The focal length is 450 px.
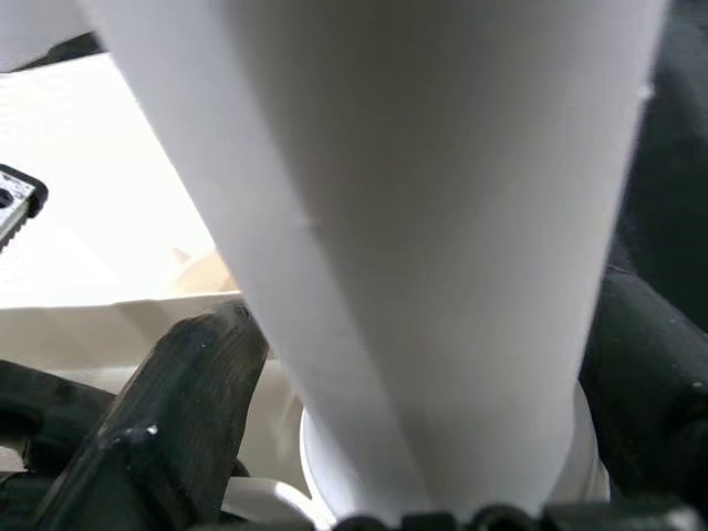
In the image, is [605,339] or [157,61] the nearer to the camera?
[157,61]

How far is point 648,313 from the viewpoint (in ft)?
0.216

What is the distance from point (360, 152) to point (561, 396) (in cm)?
5.3

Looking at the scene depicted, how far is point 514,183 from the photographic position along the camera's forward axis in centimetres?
4.6

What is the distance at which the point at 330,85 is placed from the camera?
0.123 ft

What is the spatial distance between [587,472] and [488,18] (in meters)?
0.072

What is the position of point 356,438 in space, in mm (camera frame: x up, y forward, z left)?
(-25, 64, 0)

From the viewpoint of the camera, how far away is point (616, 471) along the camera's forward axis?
6.7cm

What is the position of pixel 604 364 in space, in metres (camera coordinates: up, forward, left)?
(-0.015, 0.067, -0.037)

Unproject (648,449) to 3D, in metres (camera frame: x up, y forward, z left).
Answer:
(-0.026, 0.063, -0.041)

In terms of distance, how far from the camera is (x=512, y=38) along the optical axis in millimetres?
37

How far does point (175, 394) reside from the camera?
0.062 m

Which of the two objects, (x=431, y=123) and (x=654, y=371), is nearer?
(x=431, y=123)

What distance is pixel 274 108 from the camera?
4.0cm

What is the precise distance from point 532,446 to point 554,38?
5.7 cm

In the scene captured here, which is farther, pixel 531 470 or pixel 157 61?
pixel 531 470

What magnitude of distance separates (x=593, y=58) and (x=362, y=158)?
0.024 metres

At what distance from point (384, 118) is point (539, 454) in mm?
59

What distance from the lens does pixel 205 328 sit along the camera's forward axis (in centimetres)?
7.3

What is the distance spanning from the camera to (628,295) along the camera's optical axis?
0.069 metres
